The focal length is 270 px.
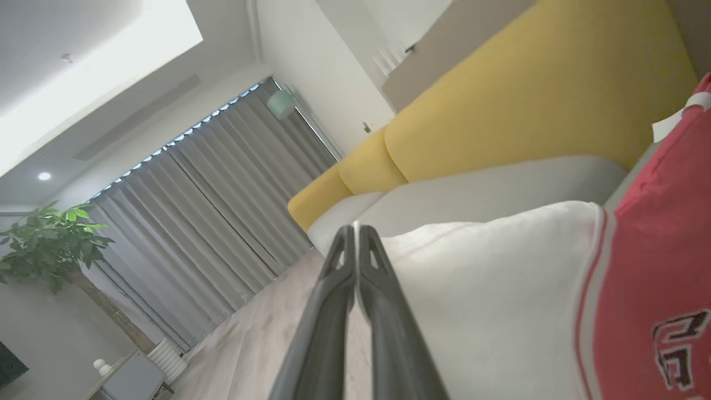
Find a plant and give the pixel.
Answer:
(50, 239)

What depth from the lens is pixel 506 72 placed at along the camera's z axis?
696 millimetres

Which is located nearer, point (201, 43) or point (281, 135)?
point (201, 43)

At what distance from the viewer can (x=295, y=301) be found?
7.072 ft

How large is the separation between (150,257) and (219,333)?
119.6 cm

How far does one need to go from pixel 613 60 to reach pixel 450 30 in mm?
728

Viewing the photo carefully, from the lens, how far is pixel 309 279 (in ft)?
7.93

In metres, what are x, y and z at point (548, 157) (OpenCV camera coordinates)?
(0.536, -0.150, 0.738)

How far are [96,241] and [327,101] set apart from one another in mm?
2453

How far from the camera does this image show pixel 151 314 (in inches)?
120.37

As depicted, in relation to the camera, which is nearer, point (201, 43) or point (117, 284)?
point (201, 43)

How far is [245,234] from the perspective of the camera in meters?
3.32

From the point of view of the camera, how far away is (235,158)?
129.78 inches

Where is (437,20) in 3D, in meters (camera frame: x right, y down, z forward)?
(0.344, -0.793, 1.102)

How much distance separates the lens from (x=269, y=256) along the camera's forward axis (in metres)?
3.38

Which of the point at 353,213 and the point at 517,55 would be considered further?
the point at 353,213

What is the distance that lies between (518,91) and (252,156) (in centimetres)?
316.3

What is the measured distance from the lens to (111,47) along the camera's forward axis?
2.07 m
